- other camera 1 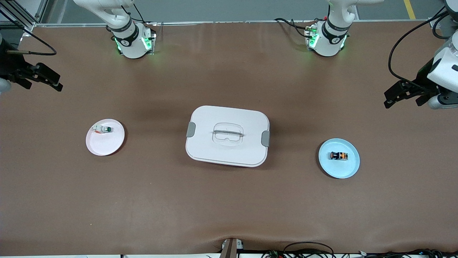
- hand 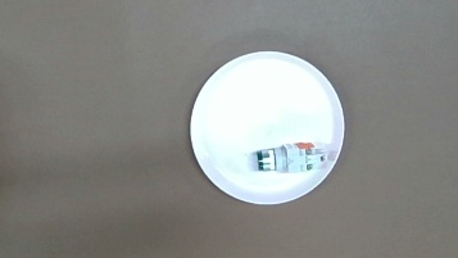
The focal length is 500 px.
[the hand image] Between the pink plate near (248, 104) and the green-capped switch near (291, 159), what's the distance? 0.086 metres
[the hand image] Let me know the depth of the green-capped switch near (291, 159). 0.581 metres
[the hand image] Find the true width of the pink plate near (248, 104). 0.187 metres
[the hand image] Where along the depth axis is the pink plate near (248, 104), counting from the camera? 0.607 metres
